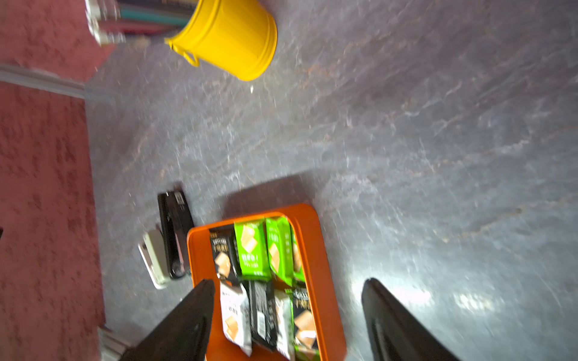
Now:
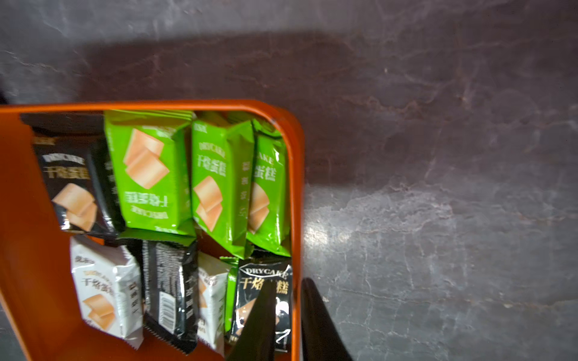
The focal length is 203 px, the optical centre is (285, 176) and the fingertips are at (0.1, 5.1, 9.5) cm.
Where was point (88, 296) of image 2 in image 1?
[226, 317]
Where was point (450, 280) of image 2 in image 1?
[393, 229]
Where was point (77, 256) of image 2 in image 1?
[222, 291]
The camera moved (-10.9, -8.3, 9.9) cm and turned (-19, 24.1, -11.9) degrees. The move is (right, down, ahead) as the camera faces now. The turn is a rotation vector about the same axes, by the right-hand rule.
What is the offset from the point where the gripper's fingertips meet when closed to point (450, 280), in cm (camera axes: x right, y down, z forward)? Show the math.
In image 1: (393, 229)
Lens distortion: small
Corrected for the turn = (393, 229) rotated by (19, -24.1, 11.9) degrees = (292, 168)
Parallax in x = 292 - 450 = -158 px
Pixels from centre = 292 - 285 = 7 px
Depth = (focal length * move right - pixels from centre * move ahead) / parallax = (203 * (-10.9) - 7 * 9.9) / (-158) = (-2212.7 - 69.3) / (-158) = -2282 / (-158) = 14.4 cm
Right of the camera ~ 11.8 cm
Down from the camera ~ 6.9 cm
Offset = (right, down, depth) - fingertips = (11.8, 6.9, 14.4) - (0.1, 5.1, 9.5) = (11.7, 1.8, 4.9) cm
Would closing now pinch that exact spot? no
